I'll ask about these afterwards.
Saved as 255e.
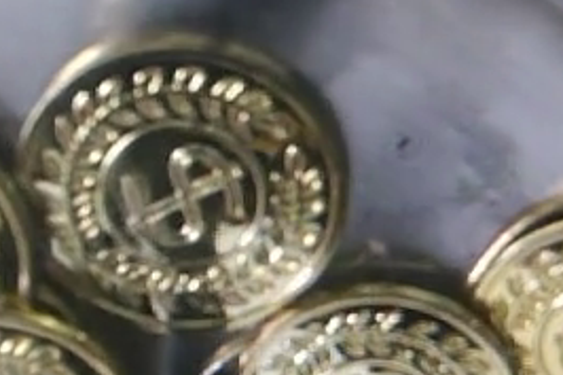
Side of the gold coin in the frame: left.
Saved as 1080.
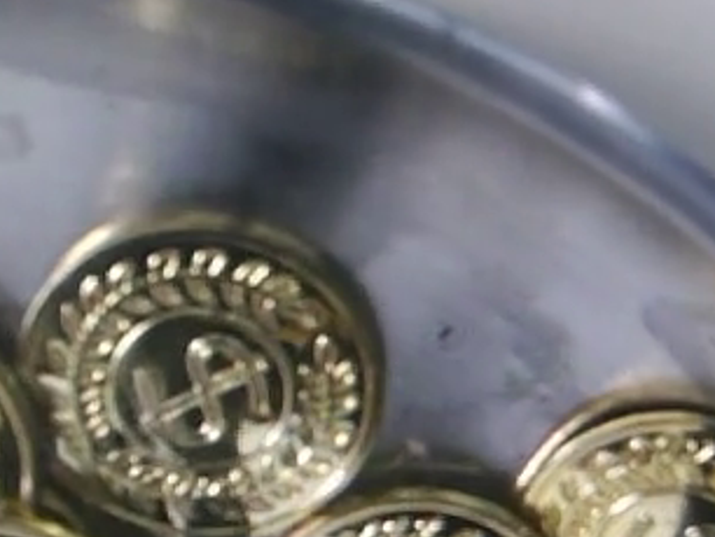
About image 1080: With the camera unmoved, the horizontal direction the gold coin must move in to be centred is right.
